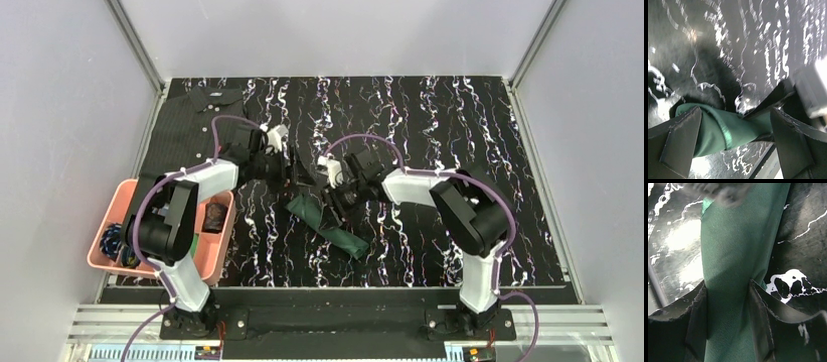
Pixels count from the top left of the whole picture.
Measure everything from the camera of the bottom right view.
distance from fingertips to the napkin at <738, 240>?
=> 2.0 inches
